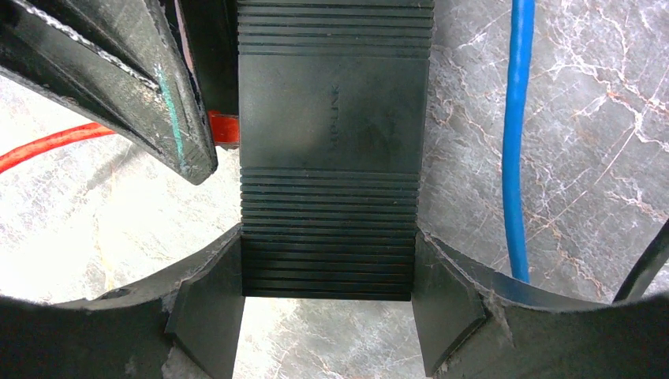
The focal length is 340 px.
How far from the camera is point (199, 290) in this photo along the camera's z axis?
0.276 ft

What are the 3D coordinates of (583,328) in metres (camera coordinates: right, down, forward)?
(0.035, 0.019, 0.047)

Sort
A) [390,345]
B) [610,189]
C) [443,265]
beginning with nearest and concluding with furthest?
[443,265] → [610,189] → [390,345]

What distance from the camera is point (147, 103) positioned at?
0.110m

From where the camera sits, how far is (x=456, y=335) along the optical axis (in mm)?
89

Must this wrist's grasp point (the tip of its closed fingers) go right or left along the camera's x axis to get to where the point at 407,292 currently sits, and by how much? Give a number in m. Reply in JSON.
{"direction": "right", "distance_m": 0.030}

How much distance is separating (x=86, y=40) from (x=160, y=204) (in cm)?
9.1

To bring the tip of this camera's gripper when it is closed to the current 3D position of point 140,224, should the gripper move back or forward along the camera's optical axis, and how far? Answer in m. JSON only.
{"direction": "forward", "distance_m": 0.026}

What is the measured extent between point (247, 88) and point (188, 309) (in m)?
0.075

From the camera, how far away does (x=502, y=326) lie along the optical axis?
66 mm

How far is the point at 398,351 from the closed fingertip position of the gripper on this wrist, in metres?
0.071

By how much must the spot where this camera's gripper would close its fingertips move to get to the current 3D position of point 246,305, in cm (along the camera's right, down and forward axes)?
(-4.2, 4.1, 2.3)

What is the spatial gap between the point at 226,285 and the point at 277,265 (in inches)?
1.05

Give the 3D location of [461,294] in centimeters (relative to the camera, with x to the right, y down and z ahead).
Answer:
(3.2, 2.6, 8.5)

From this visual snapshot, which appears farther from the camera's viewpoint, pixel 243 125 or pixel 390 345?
pixel 390 345

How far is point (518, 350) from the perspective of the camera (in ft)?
0.198

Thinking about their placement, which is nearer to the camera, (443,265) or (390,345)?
(443,265)

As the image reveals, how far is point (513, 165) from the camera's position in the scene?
14.4 centimetres

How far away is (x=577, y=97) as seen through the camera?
0.138m

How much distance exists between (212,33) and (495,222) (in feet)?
0.455

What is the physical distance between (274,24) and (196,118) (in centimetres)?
4.1

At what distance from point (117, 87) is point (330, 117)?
0.227 feet

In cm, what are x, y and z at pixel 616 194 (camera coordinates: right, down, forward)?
(11.8, 0.2, 14.0)

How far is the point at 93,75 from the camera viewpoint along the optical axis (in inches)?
4.17

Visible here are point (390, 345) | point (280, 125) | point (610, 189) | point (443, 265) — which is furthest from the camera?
point (390, 345)

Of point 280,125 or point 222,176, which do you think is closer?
point 280,125

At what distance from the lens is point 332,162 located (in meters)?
0.122
